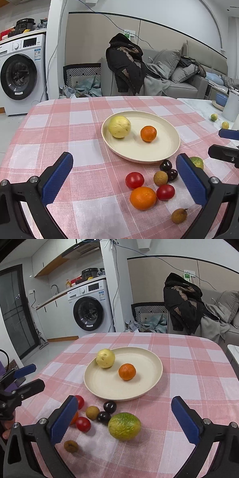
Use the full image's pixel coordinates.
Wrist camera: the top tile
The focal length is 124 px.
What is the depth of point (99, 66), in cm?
154.8
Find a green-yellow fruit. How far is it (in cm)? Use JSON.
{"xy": [196, 161], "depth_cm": 19.3}
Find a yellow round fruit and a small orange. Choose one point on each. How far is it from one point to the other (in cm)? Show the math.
Yellow round fruit: at (119, 126), depth ~ 27.6 cm
Small orange: at (148, 133), depth ~ 28.0 cm
Gap in the image plane ~ 6.8 cm
Depth gap = 28.0 - 27.6 = 0.4 cm
Straight-line distance = sqrt(gap in the image plane**2 + depth gap**2) = sqrt(6.8**2 + 0.4**2) = 6.8 cm
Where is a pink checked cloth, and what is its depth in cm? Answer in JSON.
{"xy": [79, 132], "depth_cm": 30.3}
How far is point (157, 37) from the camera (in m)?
1.564
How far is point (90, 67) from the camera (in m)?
1.515
